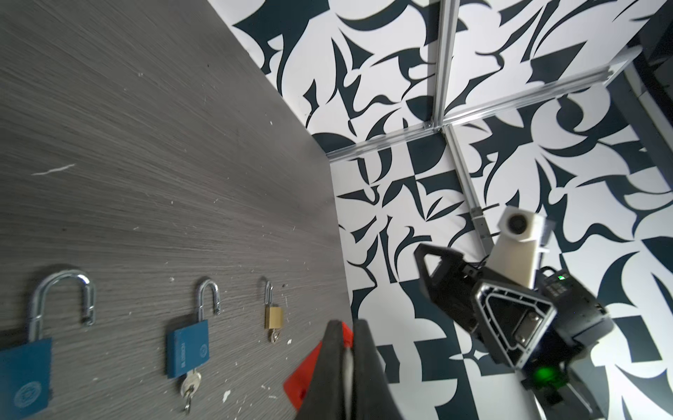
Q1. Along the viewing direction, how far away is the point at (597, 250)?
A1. About 64.8 cm.

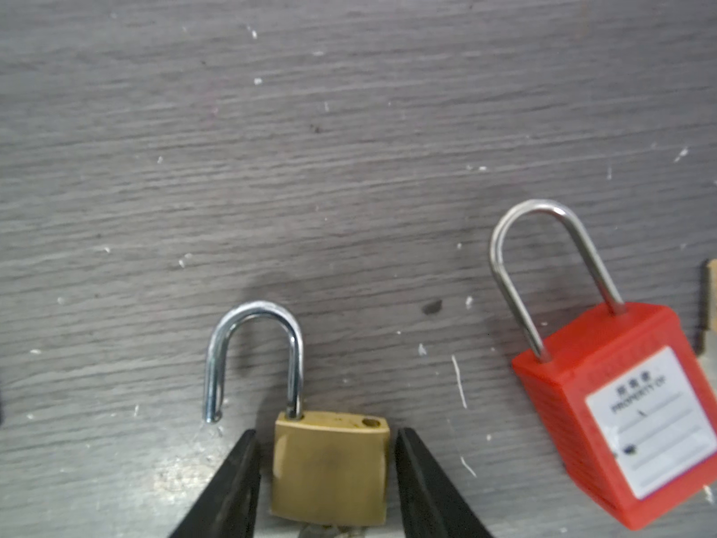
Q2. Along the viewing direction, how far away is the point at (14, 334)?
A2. About 8.6 cm.

